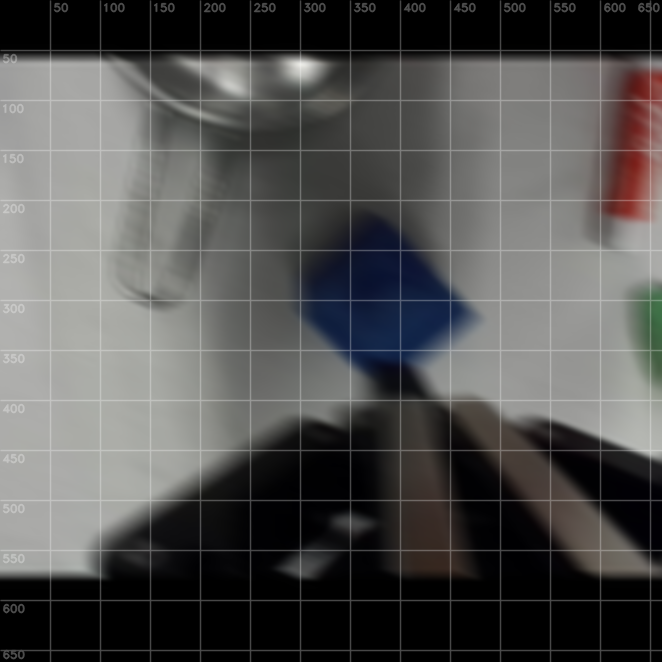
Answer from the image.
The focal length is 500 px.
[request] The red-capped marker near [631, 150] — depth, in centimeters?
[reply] I'd estimate 25 centimetres.
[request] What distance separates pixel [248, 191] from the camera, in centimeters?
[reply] 25 centimetres or so.
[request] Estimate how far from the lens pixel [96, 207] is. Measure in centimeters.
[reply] Pixel [96, 207] sits about 25 centimetres away.
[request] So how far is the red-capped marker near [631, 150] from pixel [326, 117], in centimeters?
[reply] 15 centimetres
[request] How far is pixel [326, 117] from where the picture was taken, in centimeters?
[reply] 24 centimetres, roughly.
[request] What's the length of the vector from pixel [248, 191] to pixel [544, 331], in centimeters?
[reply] About 18 centimetres apart.
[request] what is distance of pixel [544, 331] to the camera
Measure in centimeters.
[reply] Estimated at 29 centimetres.
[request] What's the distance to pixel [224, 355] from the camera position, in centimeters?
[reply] Looks like 28 centimetres.
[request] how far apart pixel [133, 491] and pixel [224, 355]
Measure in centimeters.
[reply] 11 centimetres or so.
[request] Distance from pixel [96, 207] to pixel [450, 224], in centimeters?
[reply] It's about 18 centimetres.
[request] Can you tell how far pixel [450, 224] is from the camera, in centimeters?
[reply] Somewhere near 27 centimetres.
